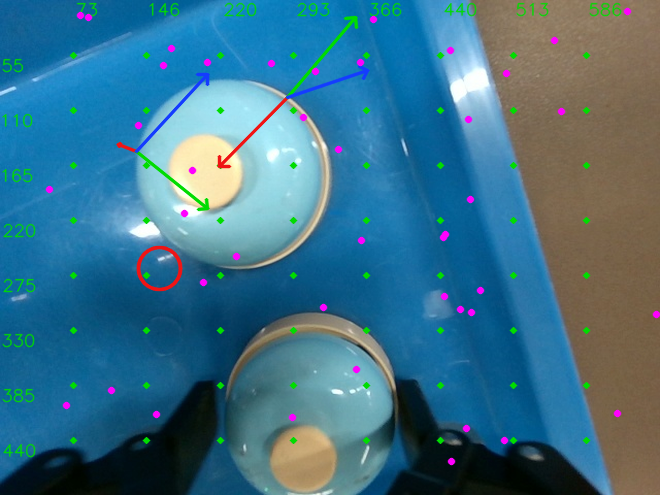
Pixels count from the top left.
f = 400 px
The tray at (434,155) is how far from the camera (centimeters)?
13 cm.

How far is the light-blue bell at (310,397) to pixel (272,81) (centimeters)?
11 cm.

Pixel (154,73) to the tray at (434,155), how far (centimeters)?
11 cm.

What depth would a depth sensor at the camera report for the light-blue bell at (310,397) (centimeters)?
12 cm.

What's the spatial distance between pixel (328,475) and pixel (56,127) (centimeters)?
16 cm.

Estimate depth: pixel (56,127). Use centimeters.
15 cm.

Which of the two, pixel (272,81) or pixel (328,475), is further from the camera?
Pixel (272,81).

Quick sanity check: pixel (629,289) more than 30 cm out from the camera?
No.

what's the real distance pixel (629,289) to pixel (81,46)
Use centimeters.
22 cm.

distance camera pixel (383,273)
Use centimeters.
15 cm.

